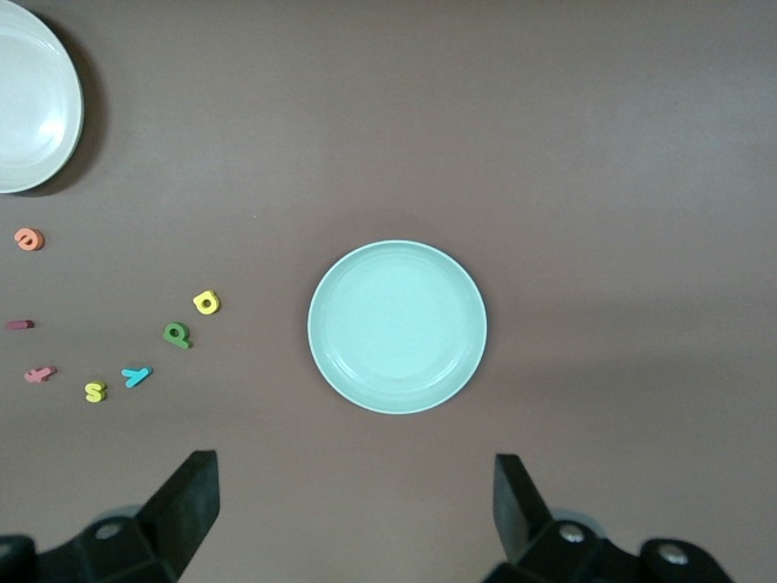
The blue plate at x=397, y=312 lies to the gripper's right.
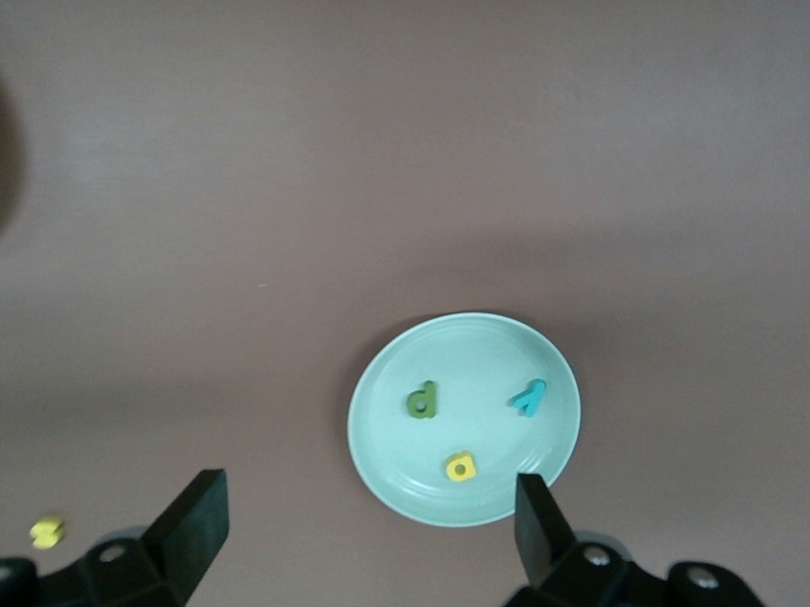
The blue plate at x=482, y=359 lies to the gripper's right.
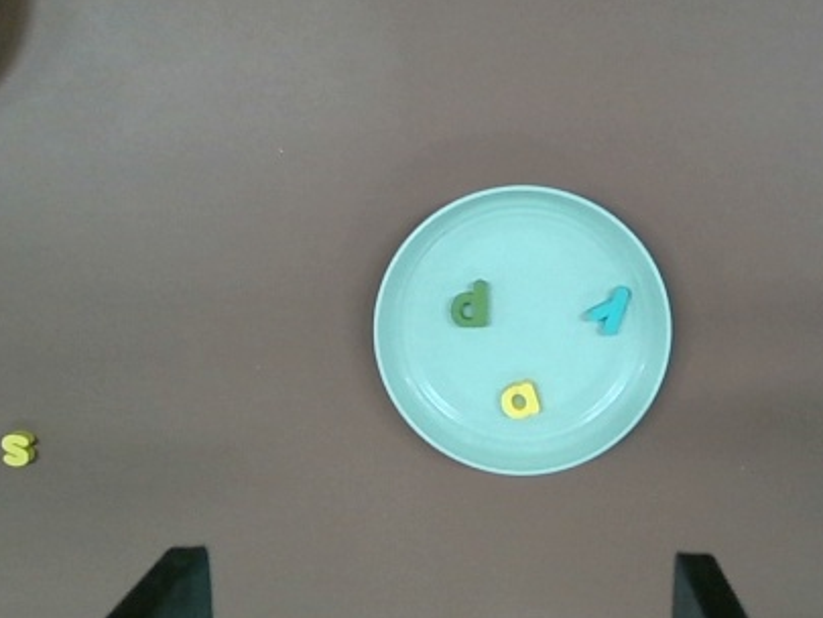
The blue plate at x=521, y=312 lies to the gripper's right.
